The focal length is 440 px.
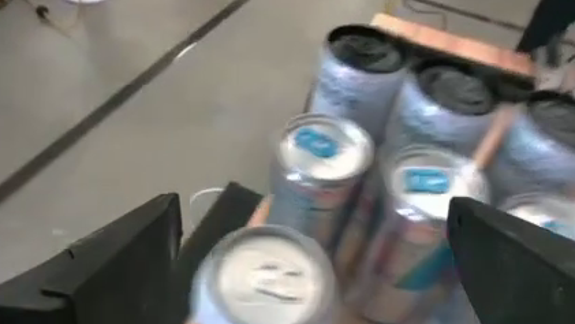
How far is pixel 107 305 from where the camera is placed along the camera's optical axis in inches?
2.65

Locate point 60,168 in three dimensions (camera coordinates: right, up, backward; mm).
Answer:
(-850, -25, -1641)

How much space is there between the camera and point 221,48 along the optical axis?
2.261 m

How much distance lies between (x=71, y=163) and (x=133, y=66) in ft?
2.096

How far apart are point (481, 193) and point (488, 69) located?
657 mm

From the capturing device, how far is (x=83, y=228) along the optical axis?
1.479m

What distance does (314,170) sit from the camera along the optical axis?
233mm

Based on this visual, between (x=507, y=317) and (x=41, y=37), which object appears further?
(x=41, y=37)

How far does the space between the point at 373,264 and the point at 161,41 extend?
2.215 m

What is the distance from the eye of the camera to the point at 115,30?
228.0 cm

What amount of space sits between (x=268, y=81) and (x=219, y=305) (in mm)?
1976

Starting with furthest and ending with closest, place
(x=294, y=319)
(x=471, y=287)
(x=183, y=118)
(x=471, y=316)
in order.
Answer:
(x=183, y=118) > (x=471, y=316) > (x=294, y=319) > (x=471, y=287)

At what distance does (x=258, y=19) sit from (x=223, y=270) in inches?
96.63

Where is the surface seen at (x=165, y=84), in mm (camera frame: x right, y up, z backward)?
(-565, 363, -2031)

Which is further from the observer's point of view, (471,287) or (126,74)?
(126,74)

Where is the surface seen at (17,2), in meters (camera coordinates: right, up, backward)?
(-1.510, 0.891, -2.383)

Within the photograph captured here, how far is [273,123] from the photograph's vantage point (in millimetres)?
1910

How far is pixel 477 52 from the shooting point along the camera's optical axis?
0.852m

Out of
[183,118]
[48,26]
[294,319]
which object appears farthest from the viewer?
[48,26]

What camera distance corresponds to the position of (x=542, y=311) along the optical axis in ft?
0.250

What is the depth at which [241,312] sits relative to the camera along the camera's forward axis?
17.9 cm

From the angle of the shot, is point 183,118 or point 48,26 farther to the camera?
point 48,26

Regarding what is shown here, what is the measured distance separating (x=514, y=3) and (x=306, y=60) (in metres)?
1.740
